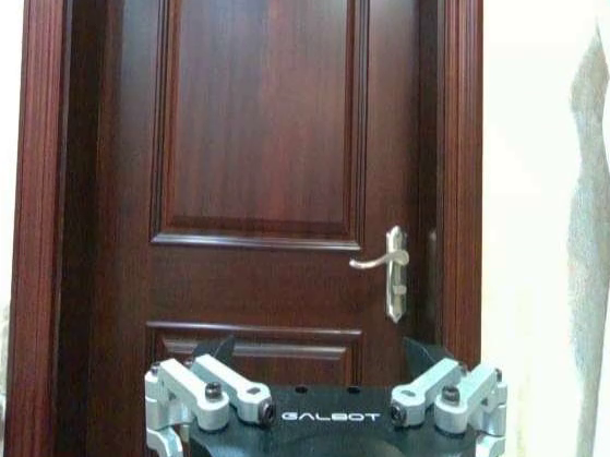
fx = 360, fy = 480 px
Distance from the door panel near (264, 106) to the surface at (147, 3)?
A: 11.8 in
B: 6.3 in
C: 3.3 in
-> A
Estimate depth: the door panel near (264, 106).
A: 16.1 in
B: 29.7 in
C: 4.7 in
D: 8.7 in
-> B
How far is the surface at (242, 120) to the surface at (309, 48)?
A: 7.2 in
B: 10.6 in
-> A
How far is the surface at (351, 273) from where the picture was taken?
A: 64.6 in
B: 29.5 in
-> B
Tell me the distance from the viewpoint to the surface at (309, 48).
A: 48.9 in
B: 11.1 in
C: 18.2 in
D: 29.8 in
-> D
